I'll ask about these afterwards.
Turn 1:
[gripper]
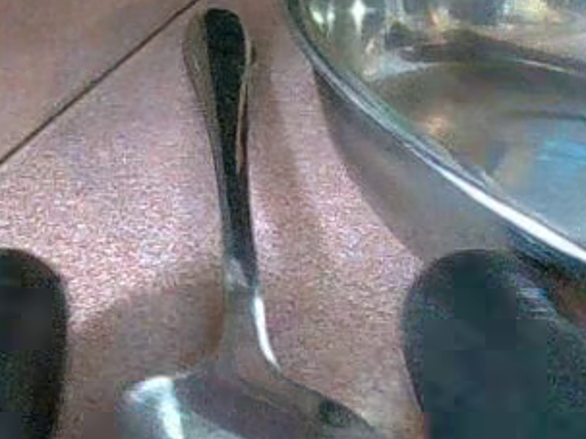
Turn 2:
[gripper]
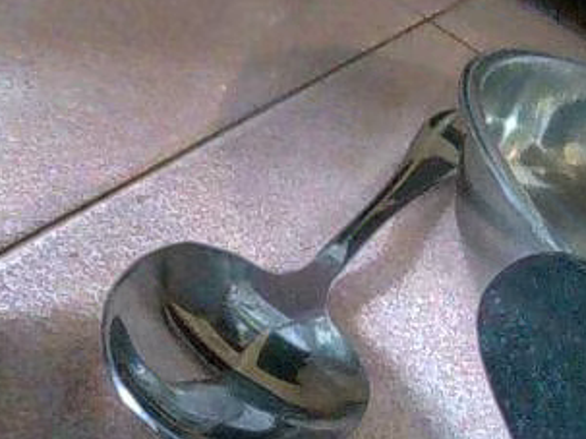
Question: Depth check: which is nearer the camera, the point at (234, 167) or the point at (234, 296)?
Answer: The point at (234, 296)

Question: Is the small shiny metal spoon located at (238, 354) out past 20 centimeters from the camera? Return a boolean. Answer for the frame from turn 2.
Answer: False

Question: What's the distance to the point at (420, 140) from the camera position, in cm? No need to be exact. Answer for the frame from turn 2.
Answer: 23 centimeters

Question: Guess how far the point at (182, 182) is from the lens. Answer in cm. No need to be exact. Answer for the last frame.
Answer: 16 centimeters

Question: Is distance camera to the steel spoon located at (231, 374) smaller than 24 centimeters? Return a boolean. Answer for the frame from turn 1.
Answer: True

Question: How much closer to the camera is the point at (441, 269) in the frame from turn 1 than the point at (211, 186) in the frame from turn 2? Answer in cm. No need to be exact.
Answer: 6 centimeters

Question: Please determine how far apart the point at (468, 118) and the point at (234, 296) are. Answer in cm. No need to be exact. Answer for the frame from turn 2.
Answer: 7 centimeters

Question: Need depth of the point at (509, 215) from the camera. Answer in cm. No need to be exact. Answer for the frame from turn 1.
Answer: 11 centimeters

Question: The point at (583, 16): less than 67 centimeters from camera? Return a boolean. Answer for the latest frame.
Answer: True

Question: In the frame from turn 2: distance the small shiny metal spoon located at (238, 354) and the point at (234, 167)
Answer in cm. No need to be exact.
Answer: 6 centimeters

